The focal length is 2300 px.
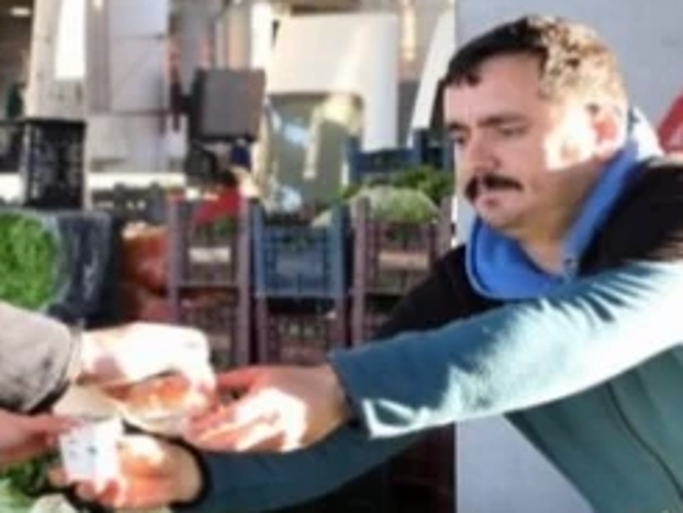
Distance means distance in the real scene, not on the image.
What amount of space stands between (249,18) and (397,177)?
18.3 metres

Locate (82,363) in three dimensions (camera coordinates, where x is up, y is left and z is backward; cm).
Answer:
(-11, 26, -231)

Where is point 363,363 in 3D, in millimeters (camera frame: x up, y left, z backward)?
(-119, -24, -2563)

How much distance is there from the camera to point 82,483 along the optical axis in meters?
2.56

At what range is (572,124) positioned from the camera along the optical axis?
113 inches

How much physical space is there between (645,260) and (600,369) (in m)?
0.16

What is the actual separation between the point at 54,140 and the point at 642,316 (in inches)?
241

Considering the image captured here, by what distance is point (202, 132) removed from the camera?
73.0 ft

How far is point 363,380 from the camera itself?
2.55m

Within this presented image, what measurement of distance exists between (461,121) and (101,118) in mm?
19490

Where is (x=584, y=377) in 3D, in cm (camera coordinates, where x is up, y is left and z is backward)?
(-14, -27, -264)

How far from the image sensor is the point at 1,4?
48.7 meters

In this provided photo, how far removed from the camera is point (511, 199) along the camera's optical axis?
2879 millimetres

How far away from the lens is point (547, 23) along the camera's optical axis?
2.86m

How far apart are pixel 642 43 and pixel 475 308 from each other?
5.00 feet

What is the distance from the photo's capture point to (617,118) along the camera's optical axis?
2.94 m

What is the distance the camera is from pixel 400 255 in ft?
20.6

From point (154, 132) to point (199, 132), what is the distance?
1.41 feet
